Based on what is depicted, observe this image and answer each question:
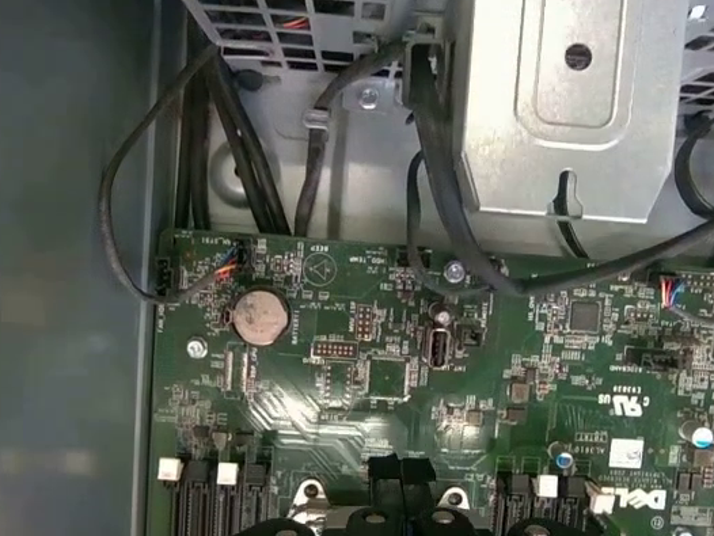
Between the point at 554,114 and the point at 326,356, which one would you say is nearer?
the point at 554,114

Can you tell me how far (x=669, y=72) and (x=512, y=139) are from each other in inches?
1.55

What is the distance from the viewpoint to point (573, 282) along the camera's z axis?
0.644 ft

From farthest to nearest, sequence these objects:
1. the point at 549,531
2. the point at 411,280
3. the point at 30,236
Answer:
the point at 411,280 > the point at 30,236 > the point at 549,531

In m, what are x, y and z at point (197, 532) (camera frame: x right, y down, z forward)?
(-0.062, 0.102, 0.207)

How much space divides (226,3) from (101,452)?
143 millimetres

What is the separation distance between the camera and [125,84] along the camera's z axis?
0.171 meters

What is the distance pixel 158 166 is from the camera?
0.202 m

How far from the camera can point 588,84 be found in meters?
0.119

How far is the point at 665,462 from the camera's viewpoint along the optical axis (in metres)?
0.209

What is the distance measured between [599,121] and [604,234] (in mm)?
111

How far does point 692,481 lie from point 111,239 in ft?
0.762

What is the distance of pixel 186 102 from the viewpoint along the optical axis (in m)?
0.213

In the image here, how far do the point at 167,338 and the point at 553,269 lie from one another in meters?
0.150

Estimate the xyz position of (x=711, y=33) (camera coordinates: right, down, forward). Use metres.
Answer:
(0.096, -0.063, 0.141)

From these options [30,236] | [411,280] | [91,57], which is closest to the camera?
[30,236]

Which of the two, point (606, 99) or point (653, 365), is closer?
point (606, 99)

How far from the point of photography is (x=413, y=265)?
0.651 feet

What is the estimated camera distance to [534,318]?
0.206 metres

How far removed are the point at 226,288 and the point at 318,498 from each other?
0.089m

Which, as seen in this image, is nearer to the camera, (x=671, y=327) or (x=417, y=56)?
(x=417, y=56)

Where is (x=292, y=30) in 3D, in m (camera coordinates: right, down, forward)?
(-0.020, -0.073, 0.166)

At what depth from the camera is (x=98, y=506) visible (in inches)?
6.82
